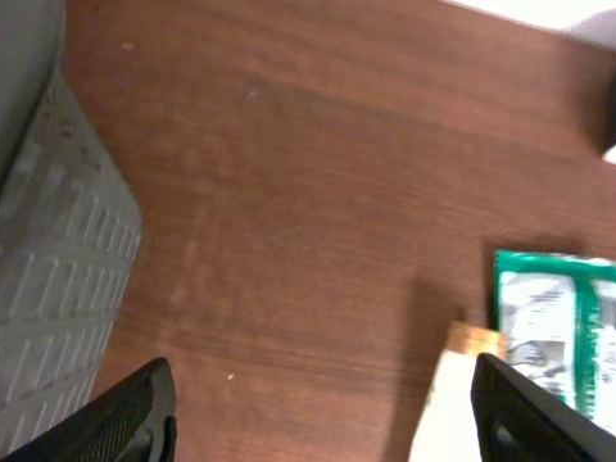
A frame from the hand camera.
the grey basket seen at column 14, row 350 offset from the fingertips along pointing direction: 5.9 centimetres
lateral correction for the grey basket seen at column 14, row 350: Left
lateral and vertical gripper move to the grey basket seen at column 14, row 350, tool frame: 12.7 centimetres to the left / 4.6 centimetres down
